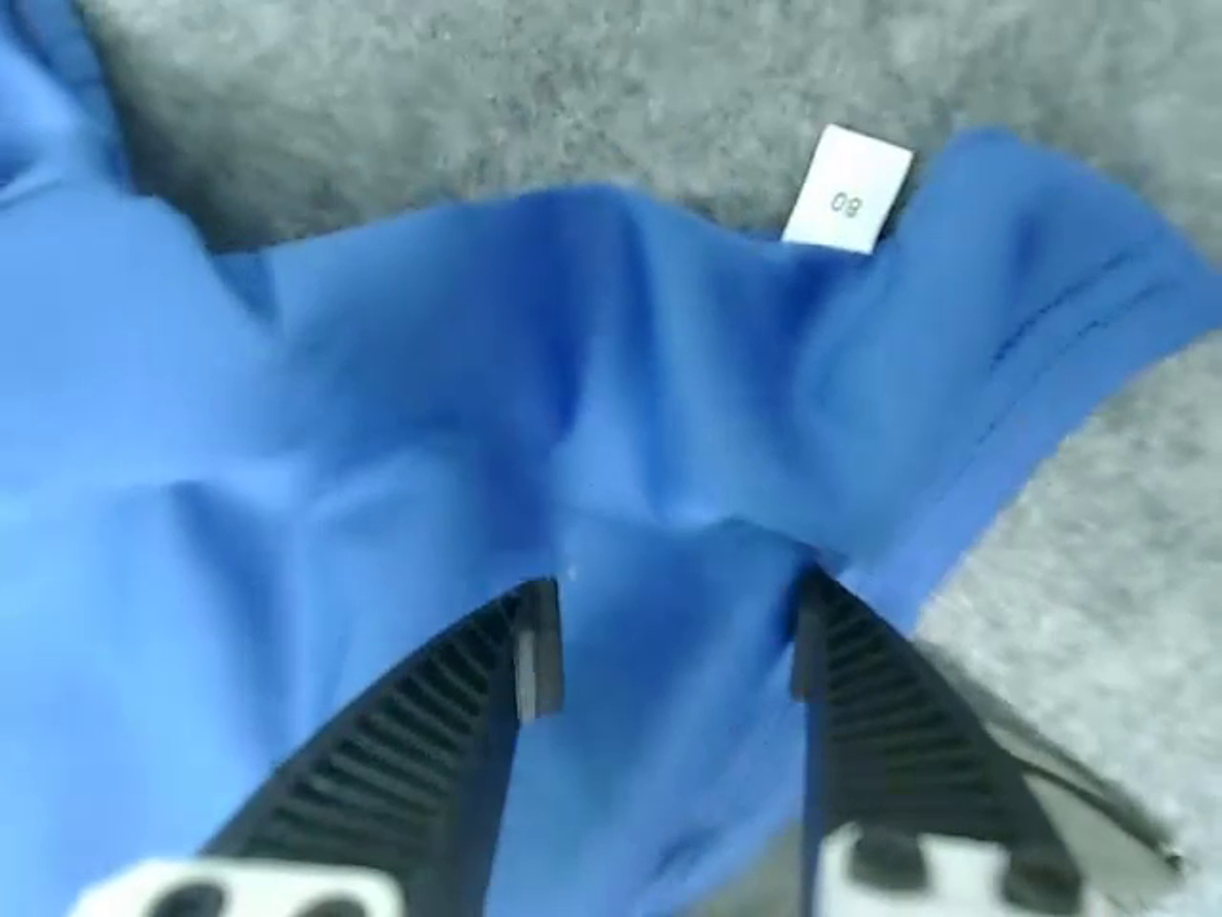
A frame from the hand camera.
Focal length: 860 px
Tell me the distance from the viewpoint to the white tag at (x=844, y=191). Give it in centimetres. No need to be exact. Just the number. 13
